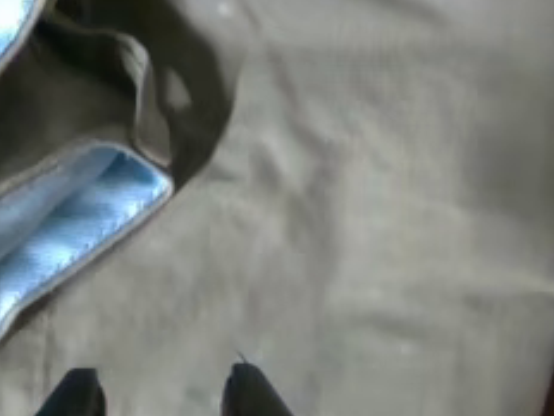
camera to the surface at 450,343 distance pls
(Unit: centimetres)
about 17.4 cm
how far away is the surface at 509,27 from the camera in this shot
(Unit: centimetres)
about 15.6 cm
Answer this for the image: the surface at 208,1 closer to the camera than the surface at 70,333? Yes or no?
yes
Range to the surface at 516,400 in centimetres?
about 17.3 cm
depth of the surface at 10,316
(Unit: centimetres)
about 18.8 cm
